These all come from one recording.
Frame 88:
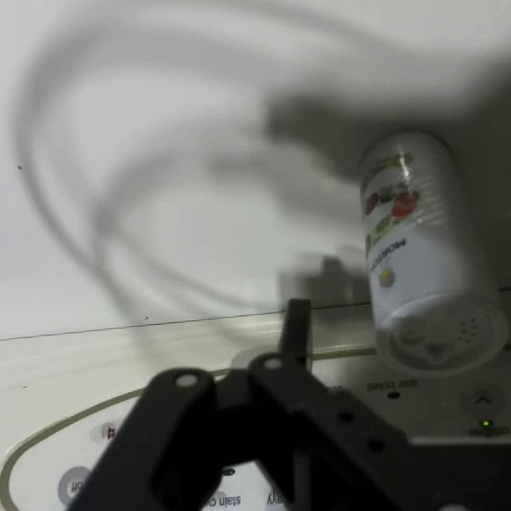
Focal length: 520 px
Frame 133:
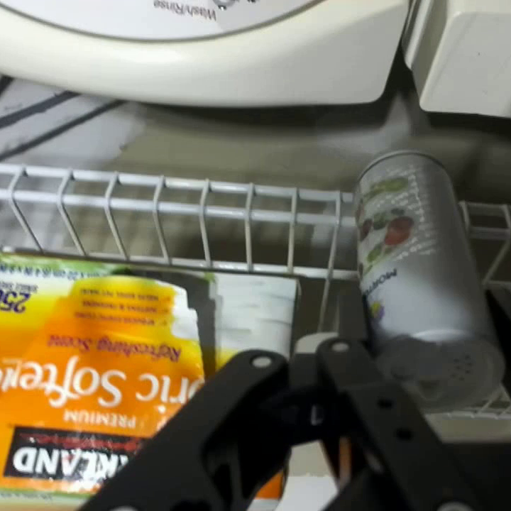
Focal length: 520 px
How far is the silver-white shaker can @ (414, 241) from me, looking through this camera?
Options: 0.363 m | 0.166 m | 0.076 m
0.166 m
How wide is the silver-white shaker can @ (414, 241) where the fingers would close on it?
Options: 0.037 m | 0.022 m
0.037 m
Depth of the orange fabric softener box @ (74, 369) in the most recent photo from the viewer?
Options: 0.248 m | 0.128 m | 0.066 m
0.248 m
